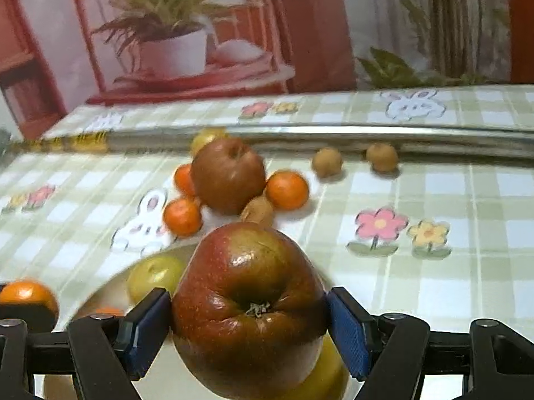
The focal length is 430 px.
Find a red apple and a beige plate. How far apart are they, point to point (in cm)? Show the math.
Red apple: pixel (247, 306), depth ~ 12.8 cm
Beige plate: pixel (169, 387), depth ~ 24.5 cm
Offset in the image plane ~ 9.8 cm
Depth offset = 24.5 - 12.8 = 11.7 cm
Distance = sqrt(offset in the image plane**2 + depth offset**2) = sqrt(9.8**2 + 11.7**2) = 15.3 cm
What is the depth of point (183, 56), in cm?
81.0
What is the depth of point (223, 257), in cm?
13.3
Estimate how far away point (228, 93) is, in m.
0.838
